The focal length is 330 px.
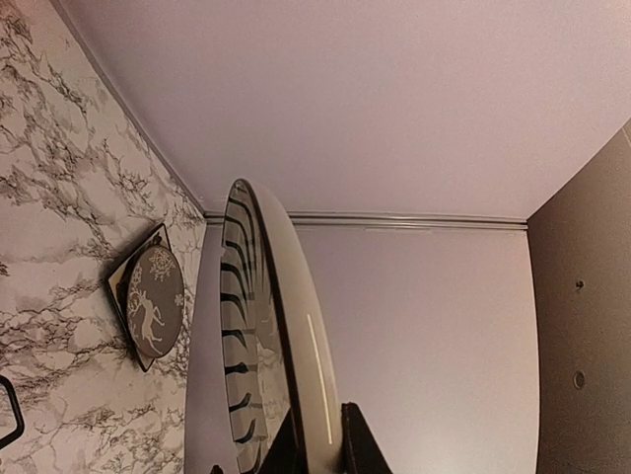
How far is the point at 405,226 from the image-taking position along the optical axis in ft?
2.944

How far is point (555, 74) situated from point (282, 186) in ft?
2.002

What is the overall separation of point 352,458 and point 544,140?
2.248ft

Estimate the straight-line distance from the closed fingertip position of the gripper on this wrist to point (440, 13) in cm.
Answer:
44.4

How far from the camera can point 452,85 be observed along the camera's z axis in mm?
450

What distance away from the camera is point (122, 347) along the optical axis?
487 mm

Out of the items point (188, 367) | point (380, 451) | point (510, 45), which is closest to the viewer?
point (380, 451)

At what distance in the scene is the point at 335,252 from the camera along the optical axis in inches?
34.94

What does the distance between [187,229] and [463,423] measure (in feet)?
2.773

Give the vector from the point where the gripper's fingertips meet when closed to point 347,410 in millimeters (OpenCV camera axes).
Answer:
(6, -7, -8)

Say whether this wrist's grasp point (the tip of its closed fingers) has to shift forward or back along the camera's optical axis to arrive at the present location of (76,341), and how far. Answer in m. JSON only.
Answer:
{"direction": "forward", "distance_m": 0.278}

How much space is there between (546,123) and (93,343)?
0.851 meters

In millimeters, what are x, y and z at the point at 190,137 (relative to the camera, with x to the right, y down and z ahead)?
(-257, -207, 595)

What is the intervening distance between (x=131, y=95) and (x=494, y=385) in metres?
1.032

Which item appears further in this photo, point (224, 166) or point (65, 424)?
point (224, 166)

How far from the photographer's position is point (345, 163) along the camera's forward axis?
67.6cm

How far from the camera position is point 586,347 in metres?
1.564

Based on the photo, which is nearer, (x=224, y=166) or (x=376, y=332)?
(x=224, y=166)

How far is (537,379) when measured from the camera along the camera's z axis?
0.730m

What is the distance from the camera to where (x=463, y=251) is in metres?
0.874

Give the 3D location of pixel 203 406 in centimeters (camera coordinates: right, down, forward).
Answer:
(-29.3, 40.2, 72.2)

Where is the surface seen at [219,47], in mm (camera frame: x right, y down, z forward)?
(-145, -276, 400)

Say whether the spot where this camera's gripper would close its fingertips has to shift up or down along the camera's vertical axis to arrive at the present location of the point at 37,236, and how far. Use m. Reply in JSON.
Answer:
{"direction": "up", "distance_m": 0.062}

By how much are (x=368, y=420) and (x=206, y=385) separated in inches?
16.01

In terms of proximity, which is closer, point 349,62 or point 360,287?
point 349,62

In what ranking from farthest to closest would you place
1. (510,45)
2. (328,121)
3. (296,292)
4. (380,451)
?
(328,121) > (510,45) > (296,292) > (380,451)

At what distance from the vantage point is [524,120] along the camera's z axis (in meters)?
0.495
